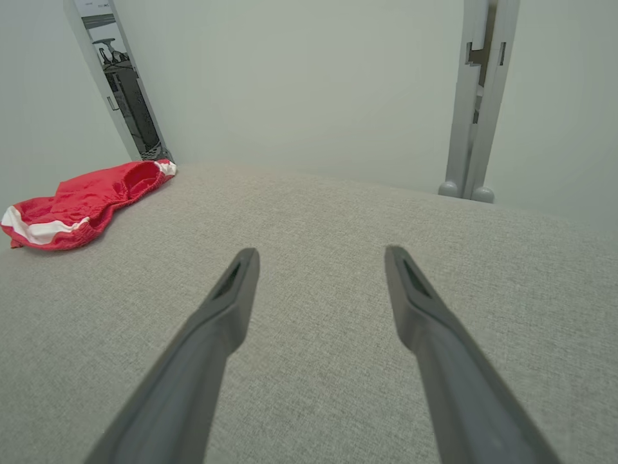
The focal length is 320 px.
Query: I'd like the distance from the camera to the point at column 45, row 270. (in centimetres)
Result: Depth: 36.3 centimetres.
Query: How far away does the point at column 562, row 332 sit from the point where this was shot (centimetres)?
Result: It's roughly 21.0 centimetres from the lens.
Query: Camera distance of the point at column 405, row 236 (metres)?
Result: Maybe 0.319 metres.
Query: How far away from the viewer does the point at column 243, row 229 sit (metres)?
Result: Looks like 0.365 metres.
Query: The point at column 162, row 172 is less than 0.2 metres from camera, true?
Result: no
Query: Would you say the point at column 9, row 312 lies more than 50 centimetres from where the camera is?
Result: no
